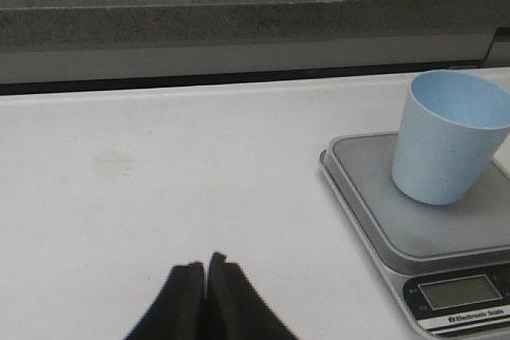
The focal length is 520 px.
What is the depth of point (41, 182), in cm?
46.3
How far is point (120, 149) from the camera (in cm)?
50.4
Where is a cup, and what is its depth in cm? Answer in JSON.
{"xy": [449, 135], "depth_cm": 35.4}
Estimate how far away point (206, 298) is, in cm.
11.7
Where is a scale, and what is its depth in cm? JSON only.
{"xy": [499, 234], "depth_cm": 38.8}
